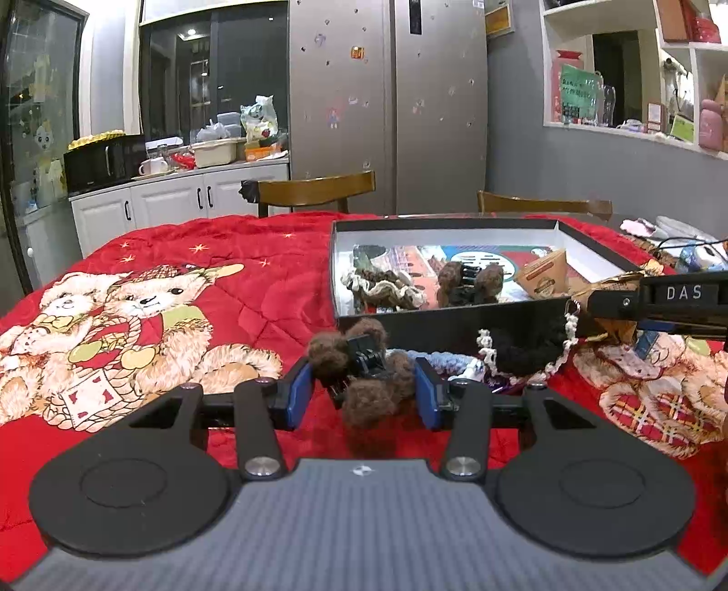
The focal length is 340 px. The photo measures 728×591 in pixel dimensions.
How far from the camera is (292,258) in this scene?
41.1 centimetres

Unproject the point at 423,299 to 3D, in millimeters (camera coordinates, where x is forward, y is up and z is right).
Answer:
(273, -11, 48)

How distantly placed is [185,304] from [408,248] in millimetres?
262

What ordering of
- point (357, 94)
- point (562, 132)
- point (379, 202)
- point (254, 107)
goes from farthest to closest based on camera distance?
1. point (254, 107)
2. point (379, 202)
3. point (357, 94)
4. point (562, 132)

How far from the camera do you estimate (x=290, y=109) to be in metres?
1.251

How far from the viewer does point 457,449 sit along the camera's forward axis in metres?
0.066

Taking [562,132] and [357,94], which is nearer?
[562,132]

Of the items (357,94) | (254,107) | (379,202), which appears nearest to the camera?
(357,94)

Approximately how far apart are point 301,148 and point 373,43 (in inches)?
22.62

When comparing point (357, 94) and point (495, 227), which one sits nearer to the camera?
point (495, 227)

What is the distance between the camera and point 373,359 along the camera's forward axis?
0.483 feet

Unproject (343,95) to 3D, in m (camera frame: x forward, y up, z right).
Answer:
(1.272, 0.801, -0.087)

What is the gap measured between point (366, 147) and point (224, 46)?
137.3cm

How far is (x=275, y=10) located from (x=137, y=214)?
1567mm

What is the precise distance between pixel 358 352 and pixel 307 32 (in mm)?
1473

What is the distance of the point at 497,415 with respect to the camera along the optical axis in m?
0.093

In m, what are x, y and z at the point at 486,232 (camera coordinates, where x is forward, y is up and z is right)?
(0.426, 0.071, 0.161)

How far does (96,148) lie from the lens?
1.349 m

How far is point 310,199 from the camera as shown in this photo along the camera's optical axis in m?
1.161

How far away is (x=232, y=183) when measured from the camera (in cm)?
165.4

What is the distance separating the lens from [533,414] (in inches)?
3.01

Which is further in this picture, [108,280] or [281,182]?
[281,182]

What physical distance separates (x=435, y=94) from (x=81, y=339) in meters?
1.555
